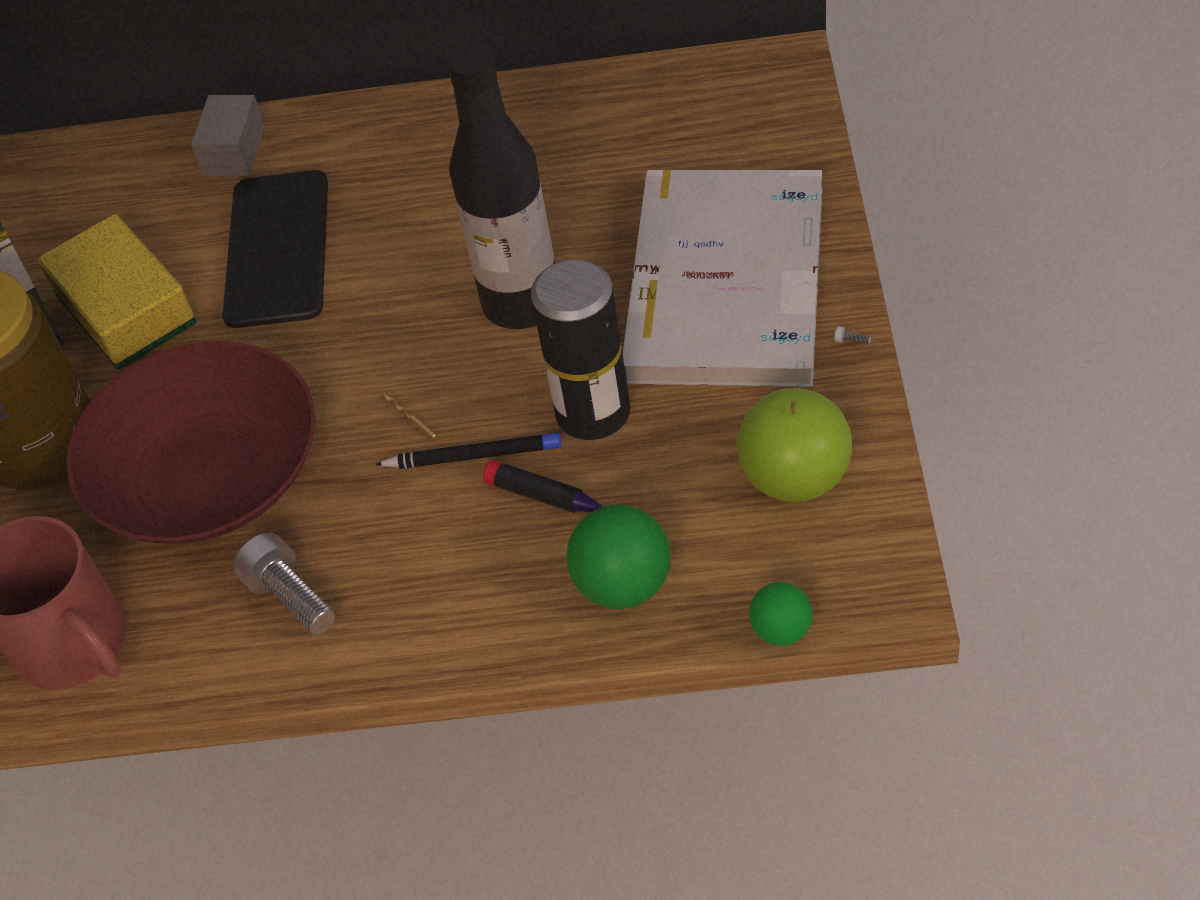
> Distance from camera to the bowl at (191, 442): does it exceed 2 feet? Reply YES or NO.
YES
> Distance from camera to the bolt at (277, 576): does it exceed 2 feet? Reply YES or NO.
YES
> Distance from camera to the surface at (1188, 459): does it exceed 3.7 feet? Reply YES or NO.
YES
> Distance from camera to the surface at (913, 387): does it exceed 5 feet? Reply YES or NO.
YES
